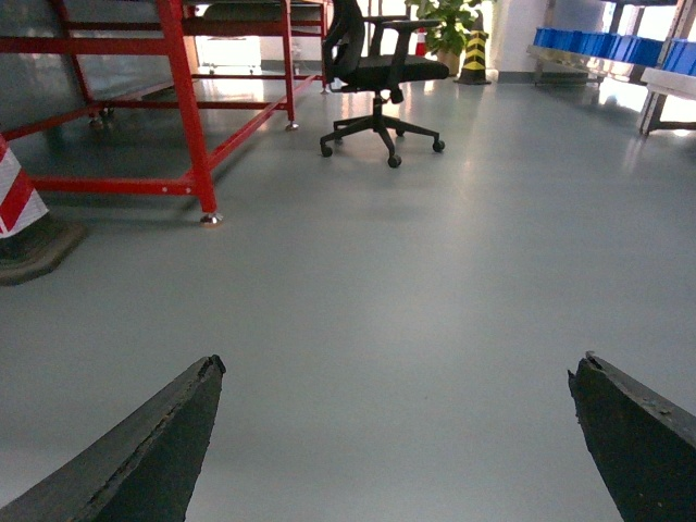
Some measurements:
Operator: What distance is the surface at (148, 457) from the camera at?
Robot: Roughly 7.4 centimeters from the viewpoint.
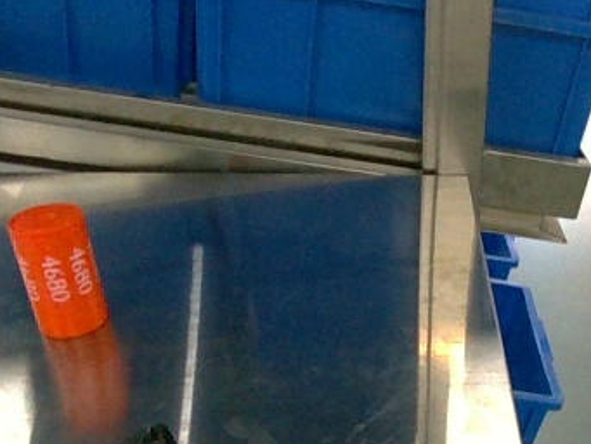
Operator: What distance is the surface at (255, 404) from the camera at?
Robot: Roughly 42.2 centimeters from the viewpoint.
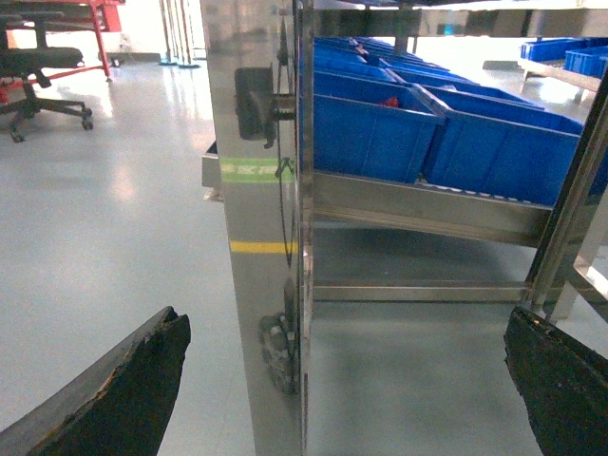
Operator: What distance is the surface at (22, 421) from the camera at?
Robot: Roughly 6.3 centimeters from the viewpoint.
